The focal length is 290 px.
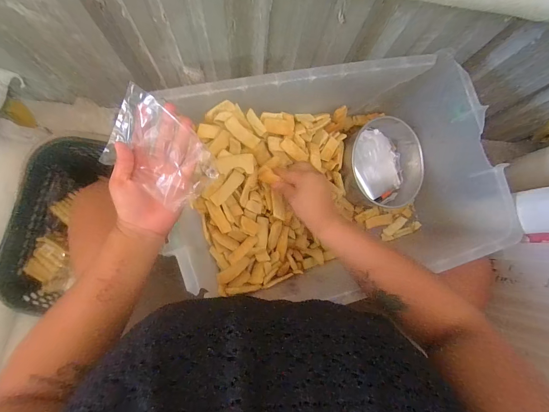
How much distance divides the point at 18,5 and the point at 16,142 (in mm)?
328

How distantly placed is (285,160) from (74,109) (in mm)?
640

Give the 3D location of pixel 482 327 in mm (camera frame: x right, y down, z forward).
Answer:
(198, 115, 265)

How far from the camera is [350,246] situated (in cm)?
35.2

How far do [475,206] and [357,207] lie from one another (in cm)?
20.3

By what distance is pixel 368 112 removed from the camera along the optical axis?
1.875ft

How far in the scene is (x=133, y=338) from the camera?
0.255m

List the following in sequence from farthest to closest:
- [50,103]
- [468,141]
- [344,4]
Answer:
[50,103], [468,141], [344,4]

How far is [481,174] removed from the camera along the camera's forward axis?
442 mm

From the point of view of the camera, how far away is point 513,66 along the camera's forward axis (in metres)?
0.502

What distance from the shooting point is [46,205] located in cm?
68.2

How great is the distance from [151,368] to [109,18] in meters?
0.522

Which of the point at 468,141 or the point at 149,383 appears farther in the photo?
the point at 468,141

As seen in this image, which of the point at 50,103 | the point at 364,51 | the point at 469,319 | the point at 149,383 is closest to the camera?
the point at 149,383

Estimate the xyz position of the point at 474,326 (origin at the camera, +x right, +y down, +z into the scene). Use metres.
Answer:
(0.192, 0.116, 0.267)

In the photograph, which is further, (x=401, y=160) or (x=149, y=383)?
(x=401, y=160)

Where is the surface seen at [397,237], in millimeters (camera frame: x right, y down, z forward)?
(252, 64, 575)

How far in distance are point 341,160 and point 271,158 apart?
13.5 cm

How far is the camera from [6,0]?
16.98 inches

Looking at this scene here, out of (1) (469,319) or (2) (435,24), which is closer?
(1) (469,319)

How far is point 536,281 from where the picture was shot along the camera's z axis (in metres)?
0.394

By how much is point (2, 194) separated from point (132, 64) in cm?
40.1

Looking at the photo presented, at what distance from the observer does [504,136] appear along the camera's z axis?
0.770 metres
